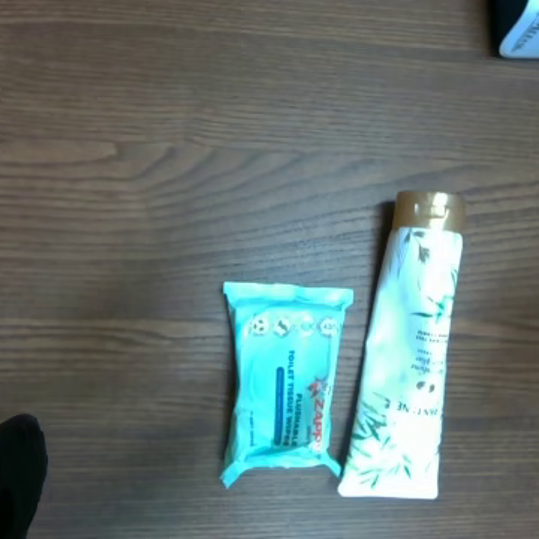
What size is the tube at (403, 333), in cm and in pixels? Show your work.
Physical size ~ 20.6 cm
Edges: (387, 496), (418, 192)
Size in the image = sqrt((418 - 387)**2 + (496 - 192)**2) = 306 px
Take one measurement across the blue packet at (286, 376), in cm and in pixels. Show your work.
Physical size ~ 11.7 cm
Edges: (286, 466), (288, 285)
Size in the image = sqrt((288 - 286)**2 + (466 - 285)**2) = 181 px
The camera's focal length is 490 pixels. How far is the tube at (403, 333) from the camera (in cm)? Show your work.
Depth = focal length * physical size / size in the image = 490 * 20.6 / 306 = 33.0 cm
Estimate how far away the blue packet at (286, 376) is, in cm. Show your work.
Depth = focal length * physical size / size in the image = 490 * 11.7 / 181 = 31.7 cm
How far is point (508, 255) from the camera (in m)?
0.37
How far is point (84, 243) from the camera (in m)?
0.33
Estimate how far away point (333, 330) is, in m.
0.32
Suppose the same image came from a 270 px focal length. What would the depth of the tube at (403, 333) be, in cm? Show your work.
Depth = focal length * physical size / size in the image = 270 * 20.6 / 306 = 18.2 cm
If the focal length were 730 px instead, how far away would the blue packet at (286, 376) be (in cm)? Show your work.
Depth = focal length * physical size / size in the image = 730 * 11.7 / 181 = 47.2 cm
